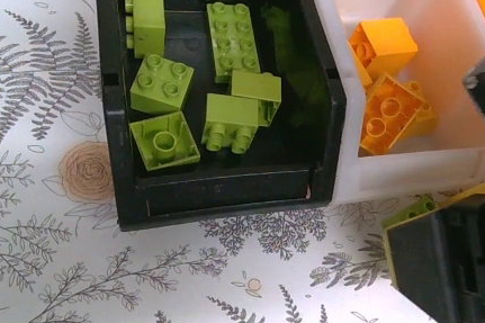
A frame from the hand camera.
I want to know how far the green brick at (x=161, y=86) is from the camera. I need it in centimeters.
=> 27.0 cm
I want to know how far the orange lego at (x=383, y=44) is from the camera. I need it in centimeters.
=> 31.8 cm
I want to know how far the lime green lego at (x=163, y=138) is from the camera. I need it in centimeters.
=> 25.8 cm
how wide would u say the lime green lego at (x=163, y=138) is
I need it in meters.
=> 0.032 m
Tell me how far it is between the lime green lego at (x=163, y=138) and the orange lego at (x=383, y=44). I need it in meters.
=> 0.173 m
